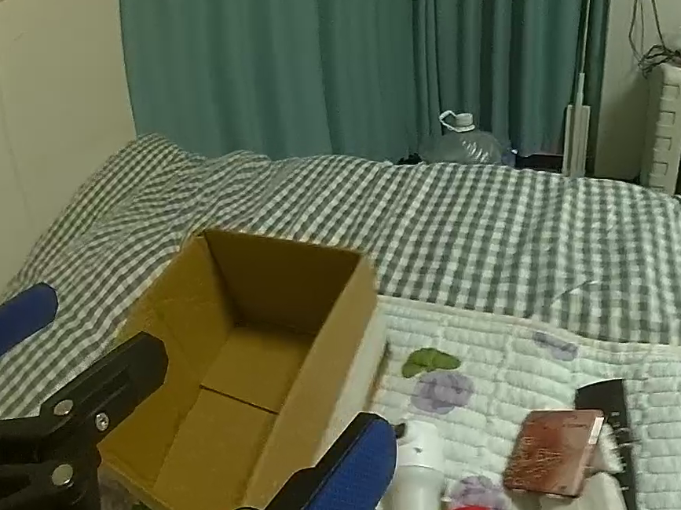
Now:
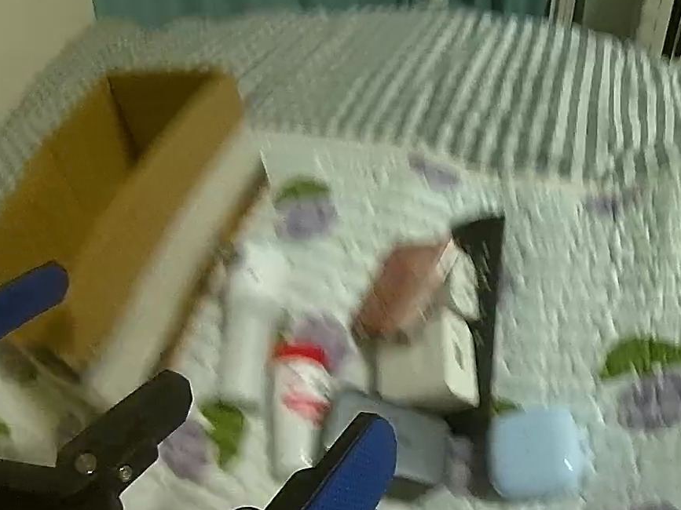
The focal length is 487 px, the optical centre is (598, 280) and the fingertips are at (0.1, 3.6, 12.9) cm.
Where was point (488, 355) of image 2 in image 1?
[632, 501]
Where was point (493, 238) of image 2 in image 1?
[618, 403]
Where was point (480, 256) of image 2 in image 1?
[612, 420]
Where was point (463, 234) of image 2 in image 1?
[588, 399]
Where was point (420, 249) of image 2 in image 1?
[557, 416]
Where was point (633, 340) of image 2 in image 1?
out of view
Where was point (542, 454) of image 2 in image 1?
out of view
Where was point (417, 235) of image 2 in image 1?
[549, 403]
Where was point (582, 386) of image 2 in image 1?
out of view
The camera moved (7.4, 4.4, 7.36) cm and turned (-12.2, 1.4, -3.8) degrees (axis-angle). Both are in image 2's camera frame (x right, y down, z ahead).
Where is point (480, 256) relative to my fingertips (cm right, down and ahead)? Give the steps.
Match in image 1: (612, 420)
Lens distortion: small
With the camera's turn undone = (612, 420) rotated by (12.2, -1.4, 3.8) degrees = (594, 313)
Parallax in x = 594 - 480 = 114 px
Pixels from centre = 594 - 598 = -4 px
Depth = (focal length * move right - pixels from centre * move ahead) / parallax = (487 * 7.4 - (-4) * 7.36) / 114 = (3603.8 - (-29.44)) / 114 = 3633.24 / 114 = 31.9 cm
Right of the camera ≈ -7.9 cm
Down from the camera ≈ -1.6 cm
From the fingertips = (right, down, depth) - fingertips = (-7.9, -1.6, 31.9) - (0.1, 3.6, 12.9) = (-8.0, -5.2, 19.0) cm
Would the fingertips close on that exact spot? no
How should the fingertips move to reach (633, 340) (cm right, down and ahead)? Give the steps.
Match in image 1: out of view, so can't triangulate
Depth ≈ 28.4 cm
Right of the camera = (x - centre x) * depth / focal length = (633 - 598) * 28.4 / 487 = 2.0 cm
Down from the camera = (y - centre y) * depth / focal length = (340 - 280) * 28.4 / 487 = 3.5 cm
From the fingertips = (right, down, depth) - fingertips = (2.0, 3.5, 28.4) - (0.1, 3.6, 12.9) = (1.9, -0.1, 15.5) cm
Would the fingertips close on that exact spot? no
